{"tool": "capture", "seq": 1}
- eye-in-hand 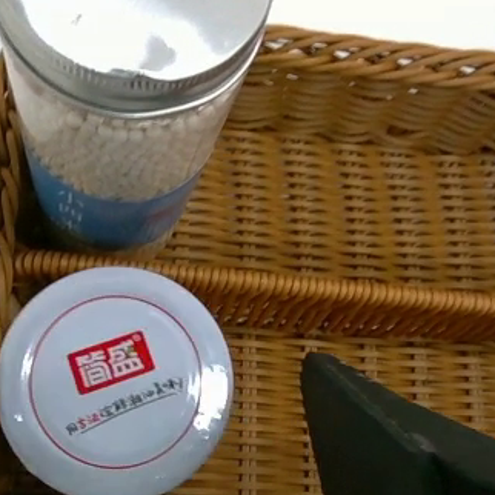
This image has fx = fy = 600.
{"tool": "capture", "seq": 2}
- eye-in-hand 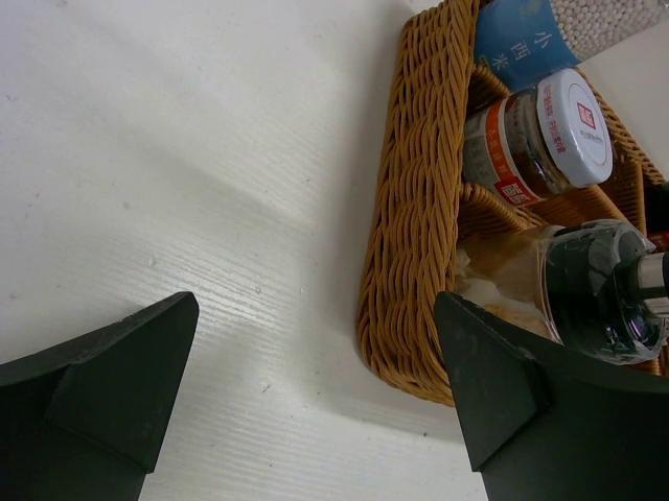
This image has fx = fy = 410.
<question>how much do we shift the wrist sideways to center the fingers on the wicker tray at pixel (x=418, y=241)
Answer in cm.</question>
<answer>Laterally, the wicker tray at pixel (x=418, y=241) lies away from the gripper tips by 5.0 cm to the right.</answer>
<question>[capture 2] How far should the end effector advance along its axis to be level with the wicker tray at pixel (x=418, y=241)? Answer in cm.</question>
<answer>The forward offset of the wicker tray at pixel (x=418, y=241) from the gripper's fingertips along the approach axis is 5.1 cm.</answer>
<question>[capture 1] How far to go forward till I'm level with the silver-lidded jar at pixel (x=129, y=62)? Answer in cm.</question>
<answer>Along where the gripper points, the separation between its tips and the silver-lidded jar at pixel (x=129, y=62) is 2.7 cm.</answer>
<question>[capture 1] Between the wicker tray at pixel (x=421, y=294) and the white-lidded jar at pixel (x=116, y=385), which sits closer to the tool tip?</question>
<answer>The fingertips lie closer to one of the wicker tray at pixel (x=421, y=294) and the white-lidded jar at pixel (x=116, y=385): the white-lidded jar.</answer>
